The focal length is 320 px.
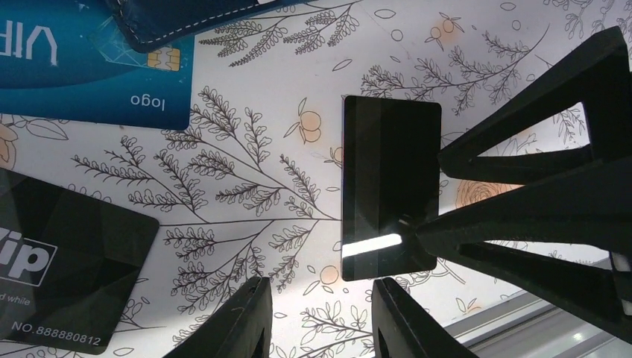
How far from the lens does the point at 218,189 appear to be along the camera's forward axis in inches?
5.11

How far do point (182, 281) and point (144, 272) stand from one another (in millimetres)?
15

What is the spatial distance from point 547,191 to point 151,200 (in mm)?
132

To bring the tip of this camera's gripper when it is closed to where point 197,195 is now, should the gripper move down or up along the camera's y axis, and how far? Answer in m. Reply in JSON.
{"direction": "up", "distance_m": 0.027}

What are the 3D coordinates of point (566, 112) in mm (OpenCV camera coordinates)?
(152, -40, 195)

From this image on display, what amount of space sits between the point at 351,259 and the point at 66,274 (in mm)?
112

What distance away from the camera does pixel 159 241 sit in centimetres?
12.4

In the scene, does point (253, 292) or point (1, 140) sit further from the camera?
point (1, 140)

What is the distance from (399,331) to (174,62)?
4.64 inches

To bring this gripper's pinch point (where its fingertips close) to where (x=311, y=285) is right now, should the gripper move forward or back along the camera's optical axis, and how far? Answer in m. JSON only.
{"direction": "forward", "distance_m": 0.050}

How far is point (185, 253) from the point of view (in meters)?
0.13

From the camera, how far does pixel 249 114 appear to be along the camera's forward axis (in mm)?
132

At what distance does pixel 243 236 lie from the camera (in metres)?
0.13

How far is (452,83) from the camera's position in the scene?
0.17 metres

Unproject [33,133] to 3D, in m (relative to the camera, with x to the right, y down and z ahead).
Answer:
(-0.097, -0.015, 0.109)

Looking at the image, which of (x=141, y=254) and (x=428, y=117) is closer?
(x=141, y=254)

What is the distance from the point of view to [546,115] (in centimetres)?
12.5

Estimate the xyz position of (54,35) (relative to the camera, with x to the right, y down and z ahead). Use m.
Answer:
(-0.090, -0.049, 0.109)

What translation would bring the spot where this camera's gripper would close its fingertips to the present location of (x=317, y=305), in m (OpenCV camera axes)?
(-0.002, 0.023, 0.051)

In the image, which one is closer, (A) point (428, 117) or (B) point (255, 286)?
(B) point (255, 286)

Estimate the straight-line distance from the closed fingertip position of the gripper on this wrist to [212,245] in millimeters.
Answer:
57

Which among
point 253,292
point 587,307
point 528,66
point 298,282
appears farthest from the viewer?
point 528,66

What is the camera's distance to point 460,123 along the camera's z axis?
169 mm

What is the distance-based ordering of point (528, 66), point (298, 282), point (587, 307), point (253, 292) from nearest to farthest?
point (253, 292)
point (587, 307)
point (298, 282)
point (528, 66)

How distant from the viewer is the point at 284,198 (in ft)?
0.46

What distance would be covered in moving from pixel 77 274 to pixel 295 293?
3.27 inches
